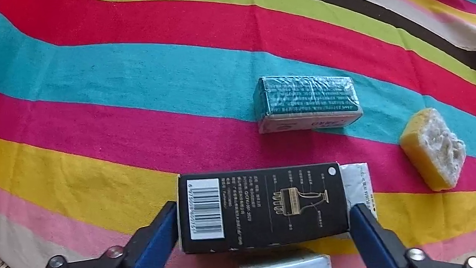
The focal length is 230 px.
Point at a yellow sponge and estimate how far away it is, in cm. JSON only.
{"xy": [430, 145], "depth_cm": 15.0}
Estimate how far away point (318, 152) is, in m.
0.162
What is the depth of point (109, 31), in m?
0.171
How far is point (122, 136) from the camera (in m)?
0.142
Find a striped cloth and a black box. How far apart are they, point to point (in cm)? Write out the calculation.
Striped cloth: pixel (143, 2), depth ≈ 19.0 cm
Black box: pixel (284, 205), depth ≈ 10.7 cm
Difference in the image plane ≈ 22.1 cm
Depth difference = 19.0 - 10.7 = 8.3 cm
Total distance = sqrt(difference in the image plane^2 + depth difference^2) = sqrt(22.1^2 + 8.3^2) = 23.6 cm
